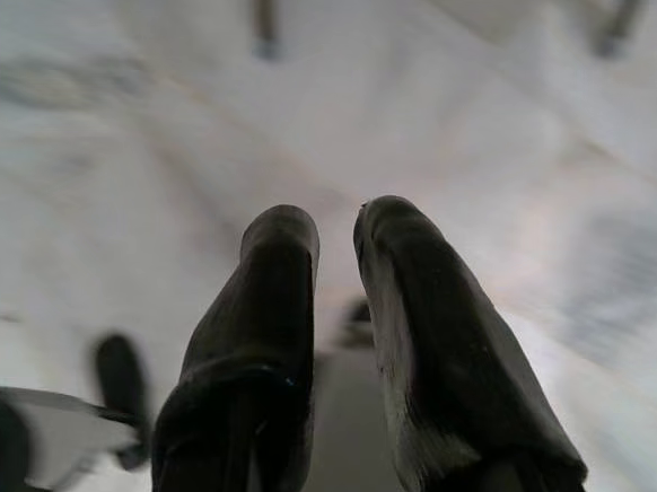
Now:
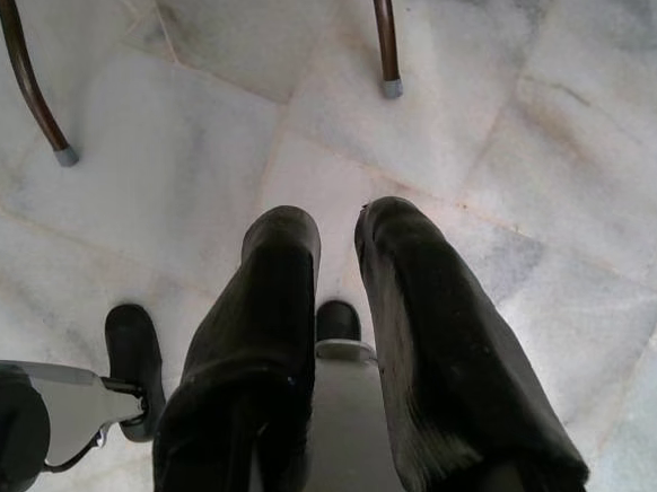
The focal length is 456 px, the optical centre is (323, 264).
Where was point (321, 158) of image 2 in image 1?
[520, 101]
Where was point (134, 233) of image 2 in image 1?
[317, 139]
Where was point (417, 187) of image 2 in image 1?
[612, 149]
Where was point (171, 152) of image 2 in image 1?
[370, 67]
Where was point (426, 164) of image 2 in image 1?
[626, 127]
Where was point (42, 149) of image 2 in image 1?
[242, 39]
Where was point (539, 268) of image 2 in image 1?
out of view
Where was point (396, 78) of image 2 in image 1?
[623, 34]
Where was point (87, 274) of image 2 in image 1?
[260, 171]
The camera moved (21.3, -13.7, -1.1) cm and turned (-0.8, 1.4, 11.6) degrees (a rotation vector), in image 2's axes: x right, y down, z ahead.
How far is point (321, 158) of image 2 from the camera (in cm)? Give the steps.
Same point in image 1: (520, 101)
Lens distortion: small
Without the rotation = (520, 101) rotated by (0.8, -1.4, -11.6) degrees = (471, 60)
Parallax in x = 471 - 321 = 150 px
Pixels from centre = 471 - 323 = 148 px
Depth = (focal length · move right - pixels from centre · move ahead) / parallax = (456 · 21.3 - 148 · (-1.1)) / 150 = (9712.8 - (-162.8)) / 150 = 9875.6 / 150 = 65.8 cm
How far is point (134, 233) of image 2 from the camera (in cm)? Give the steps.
Same point in image 1: (317, 139)
Lens distortion: small
Without the rotation = (317, 139) rotated by (0.8, -1.4, -11.6) degrees = (280, 137)
Parallax in x = 280 - 134 = 146 px
Pixels from centre = 280 - 323 = -43 px
Depth = (focal length · move right - pixels from centre · move ahead) / parallax = (456 · 21.3 - (-43) · (-1.1)) / 146 = (9712.8 - 47.3) / 146 = 9665.5 / 146 = 66.2 cm
